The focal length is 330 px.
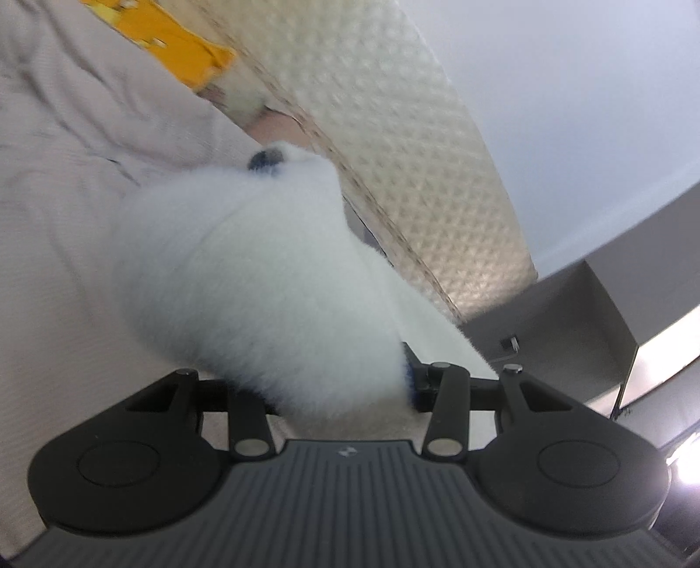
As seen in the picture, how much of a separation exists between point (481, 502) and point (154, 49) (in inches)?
30.26

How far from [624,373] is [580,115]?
1060mm

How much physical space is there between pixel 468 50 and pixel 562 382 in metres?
1.373

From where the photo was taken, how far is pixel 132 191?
0.401m

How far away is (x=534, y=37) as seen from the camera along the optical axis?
27.19 inches

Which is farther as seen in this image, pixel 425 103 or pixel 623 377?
pixel 623 377

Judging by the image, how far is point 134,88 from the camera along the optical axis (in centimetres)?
38.2

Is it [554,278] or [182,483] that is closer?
[182,483]

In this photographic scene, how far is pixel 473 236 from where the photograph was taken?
1.036 m

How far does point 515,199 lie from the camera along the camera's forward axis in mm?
1059

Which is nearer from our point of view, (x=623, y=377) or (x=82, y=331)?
(x=82, y=331)

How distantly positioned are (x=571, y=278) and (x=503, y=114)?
0.780 meters

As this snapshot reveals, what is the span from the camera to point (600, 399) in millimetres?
1049

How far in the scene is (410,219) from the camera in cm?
97.7

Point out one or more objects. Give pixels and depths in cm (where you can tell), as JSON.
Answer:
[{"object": "fluffy white garment", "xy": [263, 280]}, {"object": "quilted cream mattress", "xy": [394, 131], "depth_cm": 81.6}, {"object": "yellow cloth", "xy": [175, 53], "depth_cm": 51.0}, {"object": "pinkish-beige bed sheet", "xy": [66, 184]}]

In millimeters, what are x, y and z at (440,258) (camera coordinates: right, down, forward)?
(293, -56, 1074)

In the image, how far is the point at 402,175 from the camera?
0.894 m

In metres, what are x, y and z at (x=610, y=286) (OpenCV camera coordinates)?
(1.032, 0.048, 1.015)
